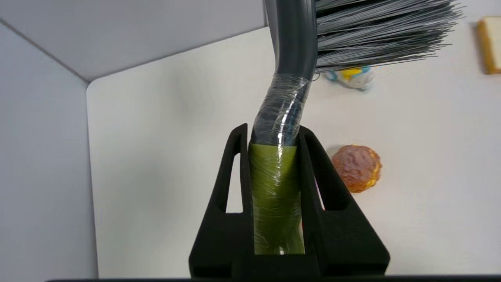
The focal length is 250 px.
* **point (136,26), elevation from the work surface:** 94 mm
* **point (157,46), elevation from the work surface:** 37 mm
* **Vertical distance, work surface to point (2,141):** 158 mm
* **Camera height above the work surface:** 440 mm
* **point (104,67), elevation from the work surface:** 27 mm
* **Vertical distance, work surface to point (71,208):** 41 mm
